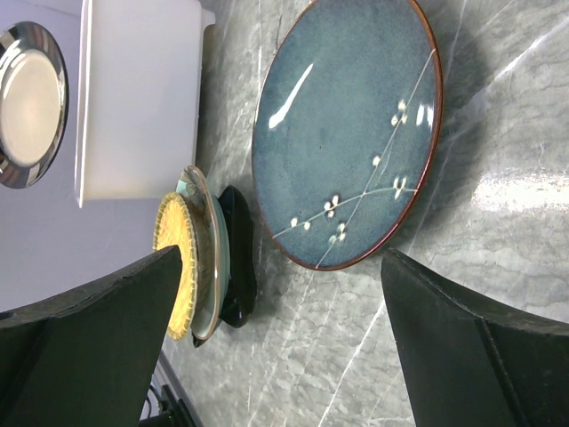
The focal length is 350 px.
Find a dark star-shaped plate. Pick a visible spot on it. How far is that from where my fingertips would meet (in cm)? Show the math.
Where the fingertips would meet: pixel (278, 254), depth ≈ 14.9 cm
Dark star-shaped plate: pixel (238, 258), depth ≈ 37.9 cm
Forward = object depth - fingertip depth = 37.9 - 14.9 = 23.0 cm
Right of the fingertips ≈ -5.1 cm
Down from the fingertips ≈ 3.2 cm
Distance = √(forward² + right² + down²) = √(23.0² + (-5.1)² + 3.2²) = 23.8 cm
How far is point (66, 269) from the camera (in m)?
0.76
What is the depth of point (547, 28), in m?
0.17
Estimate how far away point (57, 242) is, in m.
0.74
